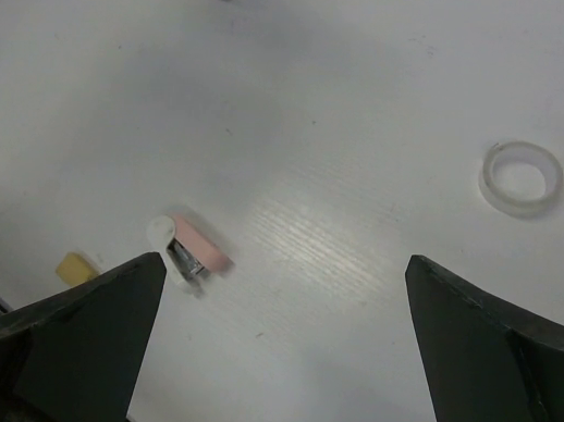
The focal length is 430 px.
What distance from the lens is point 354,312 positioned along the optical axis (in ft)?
1.02

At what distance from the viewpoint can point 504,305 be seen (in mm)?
96

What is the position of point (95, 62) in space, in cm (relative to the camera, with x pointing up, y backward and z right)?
(15.5, -45.1, -19.5)

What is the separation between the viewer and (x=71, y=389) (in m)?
0.09

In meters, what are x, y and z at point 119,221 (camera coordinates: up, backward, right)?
(-0.009, -0.388, -0.146)

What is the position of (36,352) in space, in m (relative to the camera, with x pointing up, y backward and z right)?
(-0.027, -0.082, -0.046)

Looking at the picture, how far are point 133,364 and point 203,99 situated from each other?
31.2cm

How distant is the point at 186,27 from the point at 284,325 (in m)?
0.31

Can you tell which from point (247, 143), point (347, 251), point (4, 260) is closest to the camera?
point (347, 251)

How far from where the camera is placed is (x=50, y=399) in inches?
3.39

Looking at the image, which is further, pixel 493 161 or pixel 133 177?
pixel 133 177

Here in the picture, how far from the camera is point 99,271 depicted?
381 mm

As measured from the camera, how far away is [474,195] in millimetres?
310

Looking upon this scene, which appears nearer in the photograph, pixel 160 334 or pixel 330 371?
pixel 330 371

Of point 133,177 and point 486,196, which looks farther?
point 133,177

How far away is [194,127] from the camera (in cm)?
39.4

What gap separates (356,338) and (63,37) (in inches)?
17.35

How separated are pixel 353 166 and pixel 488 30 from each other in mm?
159

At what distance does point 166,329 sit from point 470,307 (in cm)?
29.7

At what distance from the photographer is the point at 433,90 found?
0.34 meters

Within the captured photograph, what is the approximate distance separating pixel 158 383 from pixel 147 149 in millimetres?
205

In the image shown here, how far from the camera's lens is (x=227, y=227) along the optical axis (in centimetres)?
35.7

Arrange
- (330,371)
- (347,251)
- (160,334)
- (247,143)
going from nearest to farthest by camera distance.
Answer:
(330,371) → (347,251) → (160,334) → (247,143)
